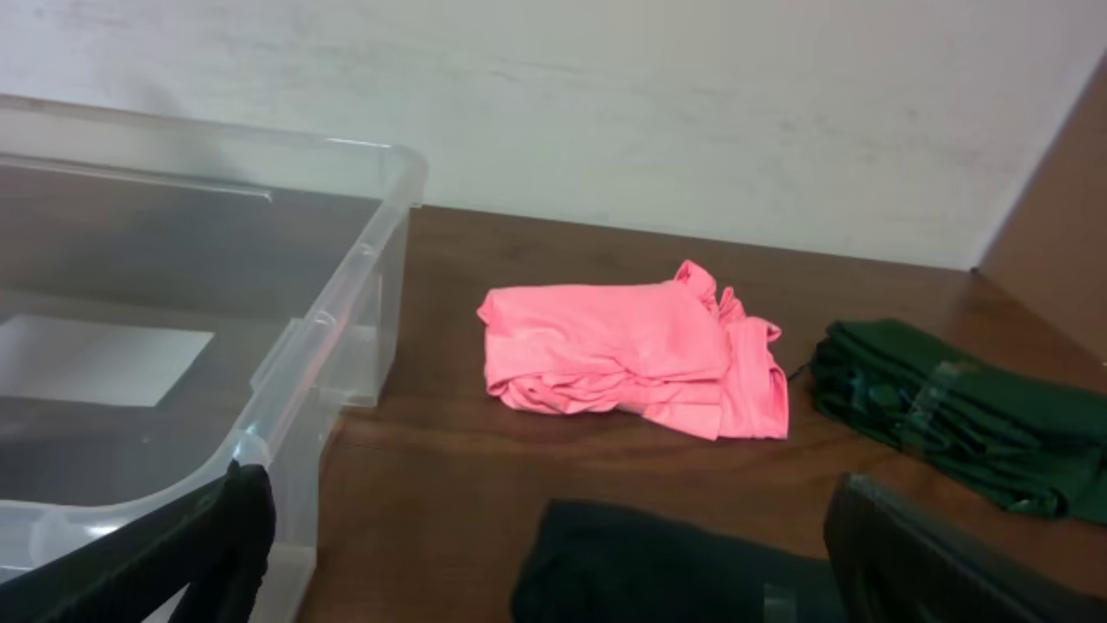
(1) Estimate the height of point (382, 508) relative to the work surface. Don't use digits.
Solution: Zero centimetres
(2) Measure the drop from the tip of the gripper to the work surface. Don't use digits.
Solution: Seventeen centimetres
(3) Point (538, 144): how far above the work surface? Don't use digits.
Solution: Eight centimetres
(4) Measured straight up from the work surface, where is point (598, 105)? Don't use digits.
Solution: Twelve centimetres
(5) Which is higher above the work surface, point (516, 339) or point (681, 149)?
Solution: Point (681, 149)
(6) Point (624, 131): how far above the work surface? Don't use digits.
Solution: Ten centimetres
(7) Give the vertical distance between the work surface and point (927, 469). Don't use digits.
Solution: Zero centimetres
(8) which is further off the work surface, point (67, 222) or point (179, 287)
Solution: Point (67, 222)
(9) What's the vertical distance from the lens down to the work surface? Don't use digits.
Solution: Twenty-four centimetres
